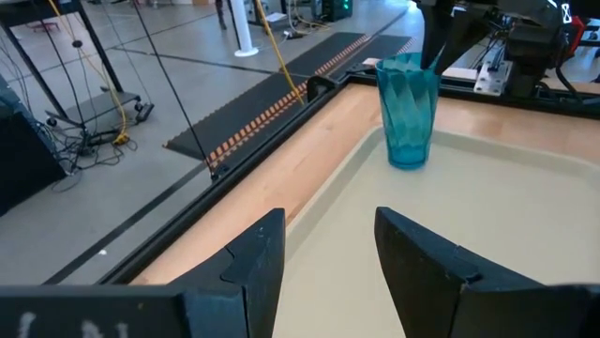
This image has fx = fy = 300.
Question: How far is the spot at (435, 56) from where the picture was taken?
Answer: approximately 39.7 cm

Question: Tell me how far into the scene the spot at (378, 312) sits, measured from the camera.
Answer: approximately 30.9 cm

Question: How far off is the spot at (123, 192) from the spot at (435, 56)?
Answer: approximately 202.4 cm

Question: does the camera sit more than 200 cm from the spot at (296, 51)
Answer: yes

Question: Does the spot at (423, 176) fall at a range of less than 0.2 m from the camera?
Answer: no

